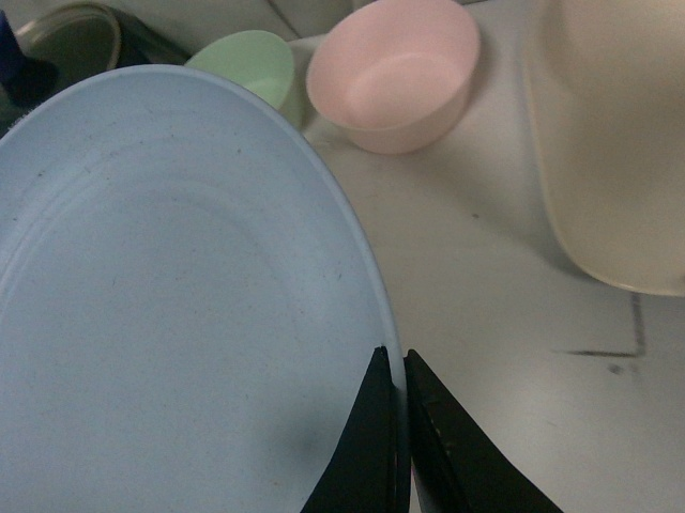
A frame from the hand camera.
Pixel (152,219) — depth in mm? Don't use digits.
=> One hundred fifty-three millimetres.
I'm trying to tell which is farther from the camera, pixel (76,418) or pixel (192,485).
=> Pixel (76,418).
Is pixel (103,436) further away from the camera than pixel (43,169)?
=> No.
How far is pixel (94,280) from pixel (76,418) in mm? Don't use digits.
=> Forty-nine millimetres.
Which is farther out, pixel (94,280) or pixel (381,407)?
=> Pixel (94,280).
